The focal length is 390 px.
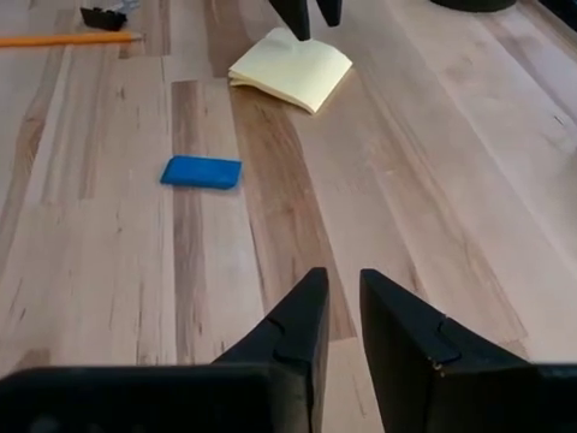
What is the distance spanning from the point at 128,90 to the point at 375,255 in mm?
228

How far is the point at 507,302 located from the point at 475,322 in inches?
0.93

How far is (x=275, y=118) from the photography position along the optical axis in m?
0.291

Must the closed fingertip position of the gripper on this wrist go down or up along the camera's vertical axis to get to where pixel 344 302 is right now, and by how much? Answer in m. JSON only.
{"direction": "down", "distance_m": 0.025}

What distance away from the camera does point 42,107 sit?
29.5 cm

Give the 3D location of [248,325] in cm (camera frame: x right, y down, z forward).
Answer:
(-2.0, 5.4, 19.5)

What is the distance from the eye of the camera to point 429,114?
0.976ft

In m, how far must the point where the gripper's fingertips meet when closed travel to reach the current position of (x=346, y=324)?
0.092

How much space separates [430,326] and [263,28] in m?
0.364

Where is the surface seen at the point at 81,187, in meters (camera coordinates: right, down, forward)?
(-0.128, -0.018, 0.249)

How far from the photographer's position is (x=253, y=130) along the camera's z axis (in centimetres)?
28.3

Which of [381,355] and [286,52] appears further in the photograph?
[286,52]

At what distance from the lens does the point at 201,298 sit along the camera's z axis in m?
0.204

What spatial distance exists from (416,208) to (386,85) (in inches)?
5.10

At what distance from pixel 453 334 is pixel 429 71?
1.046ft

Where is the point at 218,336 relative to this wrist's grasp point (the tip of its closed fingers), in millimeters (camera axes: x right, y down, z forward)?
(-51, 39, 83)

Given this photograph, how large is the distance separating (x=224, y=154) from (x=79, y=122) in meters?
0.109

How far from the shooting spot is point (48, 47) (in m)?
0.342

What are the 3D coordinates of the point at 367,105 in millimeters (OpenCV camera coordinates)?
(62, -87, 303)

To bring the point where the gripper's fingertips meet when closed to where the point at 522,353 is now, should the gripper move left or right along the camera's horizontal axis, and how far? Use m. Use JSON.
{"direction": "right", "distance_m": 0.098}

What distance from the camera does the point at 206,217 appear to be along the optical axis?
236mm

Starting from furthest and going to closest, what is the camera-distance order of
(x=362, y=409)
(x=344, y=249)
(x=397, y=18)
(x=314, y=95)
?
(x=397, y=18)
(x=314, y=95)
(x=344, y=249)
(x=362, y=409)

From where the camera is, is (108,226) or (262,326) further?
(108,226)

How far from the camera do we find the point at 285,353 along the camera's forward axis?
0.201 feet

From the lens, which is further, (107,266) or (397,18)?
(397,18)

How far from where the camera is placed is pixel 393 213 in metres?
0.238

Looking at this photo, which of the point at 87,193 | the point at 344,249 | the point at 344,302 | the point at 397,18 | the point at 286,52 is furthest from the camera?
the point at 397,18
